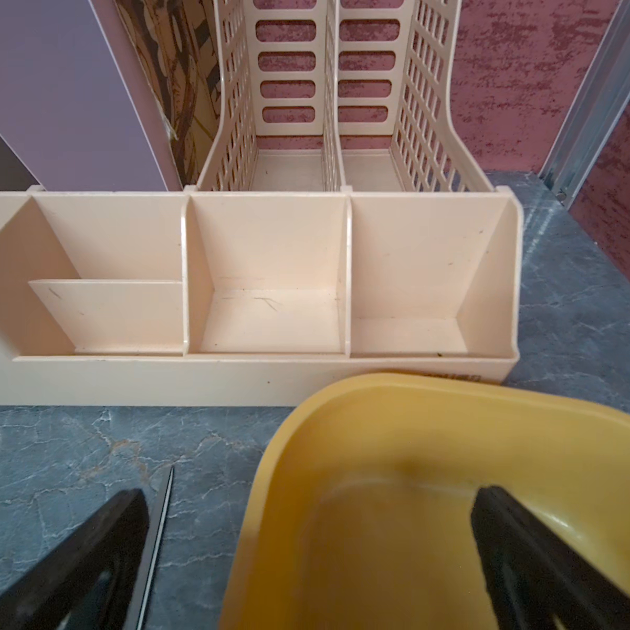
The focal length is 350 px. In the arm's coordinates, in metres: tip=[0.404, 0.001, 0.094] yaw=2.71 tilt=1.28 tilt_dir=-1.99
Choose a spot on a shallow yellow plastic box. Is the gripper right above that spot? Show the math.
Shallow yellow plastic box: at (357, 552)
Spot straight below the gripper: (309, 586)
Offset right in the image ≈ 0.022 m
Offset up in the image ≈ 0.012 m
Image right, in the arm's axes = (cos(yaw), sin(yaw)) = (cos(2.71), sin(2.71)) = (-0.908, 0.418)
Image up, in the arm's axes = (-sin(yaw), cos(yaw)) = (-0.418, -0.908)
Move = offset right × image right + offset up × image up = 0.022 × (-0.908, 0.418) + 0.012 × (-0.418, -0.908) = (-0.025, -0.002) m
New position = tip + move = (0.404, 0.001) + (-0.025, -0.002) = (0.379, -0.001) m
Distance to move = √((-0.025)² + (-0.002)²) = 0.025 m
Lined up (within 0.02 m)? 0.025 ≥ 0.02, so no
